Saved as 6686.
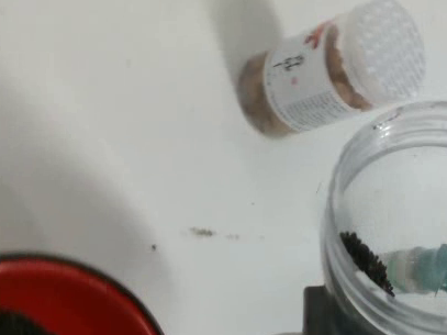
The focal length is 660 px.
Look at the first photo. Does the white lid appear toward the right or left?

right

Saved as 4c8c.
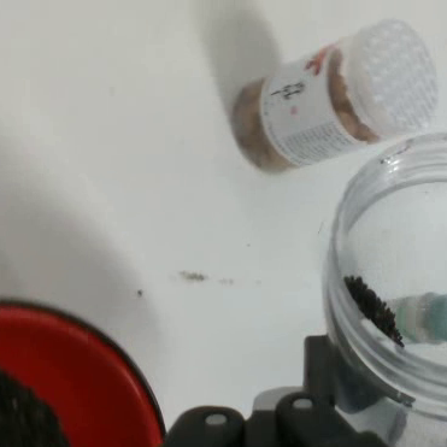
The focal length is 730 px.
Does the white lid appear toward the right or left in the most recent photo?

right

